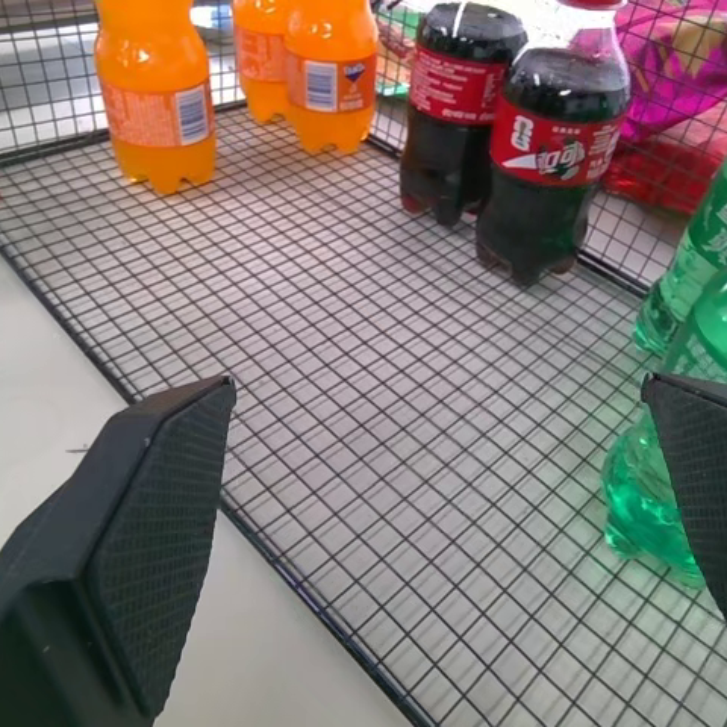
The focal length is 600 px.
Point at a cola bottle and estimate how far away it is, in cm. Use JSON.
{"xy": [564, 102], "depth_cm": 26.7}
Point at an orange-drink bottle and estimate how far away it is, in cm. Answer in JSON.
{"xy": [332, 34], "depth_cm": 37.5}
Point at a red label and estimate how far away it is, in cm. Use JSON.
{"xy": [539, 150], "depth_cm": 28.1}
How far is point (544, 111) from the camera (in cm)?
27.1
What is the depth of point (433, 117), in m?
0.327
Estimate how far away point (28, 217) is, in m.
0.343
